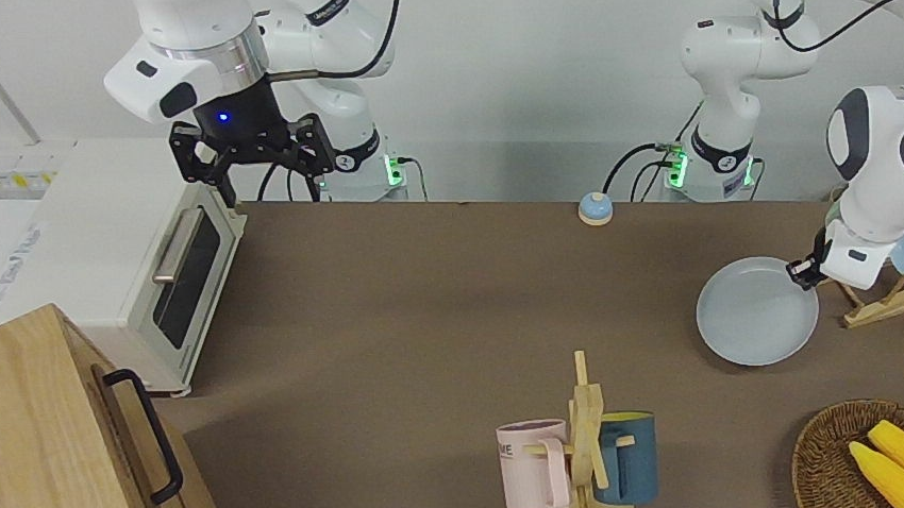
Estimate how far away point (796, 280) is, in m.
0.939
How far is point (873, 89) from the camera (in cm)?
76.9
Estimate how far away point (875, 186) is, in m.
0.740
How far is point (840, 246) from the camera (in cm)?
82.0
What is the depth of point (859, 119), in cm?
76.1
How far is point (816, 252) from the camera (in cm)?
90.7
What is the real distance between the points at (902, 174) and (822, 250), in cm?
19.5
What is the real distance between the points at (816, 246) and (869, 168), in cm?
16.7
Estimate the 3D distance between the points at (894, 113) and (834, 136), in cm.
7.8
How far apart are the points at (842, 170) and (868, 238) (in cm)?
9.0
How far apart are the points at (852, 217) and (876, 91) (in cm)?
14.7
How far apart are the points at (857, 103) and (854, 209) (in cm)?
12.4
